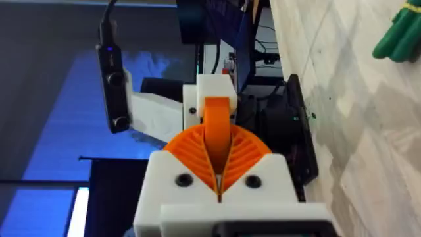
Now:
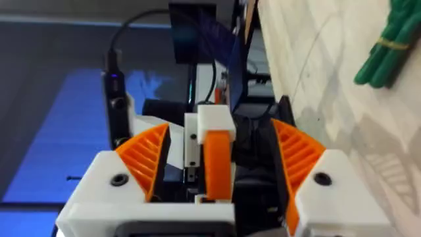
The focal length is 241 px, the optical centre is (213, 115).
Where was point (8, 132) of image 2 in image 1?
[20, 115]
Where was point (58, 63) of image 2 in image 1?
[65, 46]
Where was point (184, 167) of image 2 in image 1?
hidden
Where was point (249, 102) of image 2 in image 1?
[257, 84]
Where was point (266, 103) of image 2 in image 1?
[274, 84]
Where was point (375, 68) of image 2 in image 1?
[397, 38]
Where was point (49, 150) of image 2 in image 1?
[61, 132]
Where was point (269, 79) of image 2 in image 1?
[278, 59]
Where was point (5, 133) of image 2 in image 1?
[18, 116]
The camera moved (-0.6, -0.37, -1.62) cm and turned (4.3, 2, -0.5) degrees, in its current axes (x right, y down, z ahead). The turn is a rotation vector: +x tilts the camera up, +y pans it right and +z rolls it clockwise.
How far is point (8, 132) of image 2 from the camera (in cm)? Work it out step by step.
Same point in image 1: (20, 115)
Lens distortion: small
Corrected for the turn = (20, 115) rotated by (-4.3, -2, 0.5) degrees = (5, 132)
Disparity in x = 5 - 8 = -3 px, too small to triangulate
Depth ≈ 240.7 cm
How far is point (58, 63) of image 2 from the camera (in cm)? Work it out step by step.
Same point in image 1: (65, 46)
Lens distortion: small
Corrected for the turn = (65, 46) rotated by (-4.3, -2, 0.5) degrees = (57, 63)
Disparity in x = 57 - 58 = -1 px, too small to triangulate
Depth ≈ 281.4 cm
